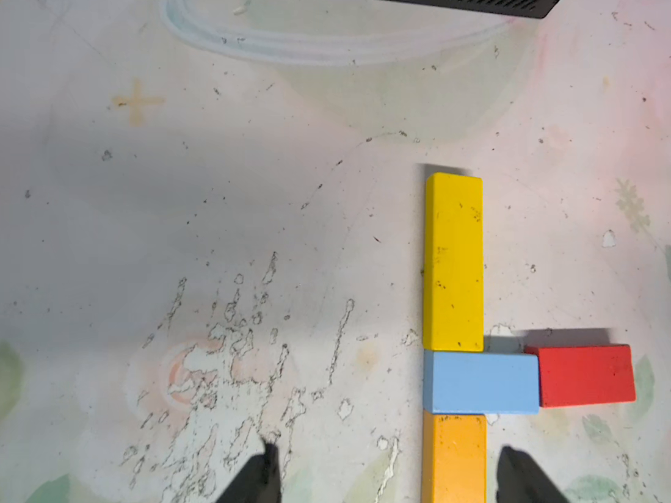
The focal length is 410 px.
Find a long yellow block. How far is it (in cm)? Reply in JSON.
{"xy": [452, 331], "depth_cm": 21.4}
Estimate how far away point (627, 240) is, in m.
0.267
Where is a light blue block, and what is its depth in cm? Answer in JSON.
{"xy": [472, 381], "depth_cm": 21.1}
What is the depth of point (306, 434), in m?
0.202
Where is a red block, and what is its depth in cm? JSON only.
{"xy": [586, 374], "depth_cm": 22.6}
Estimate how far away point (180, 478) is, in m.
0.187
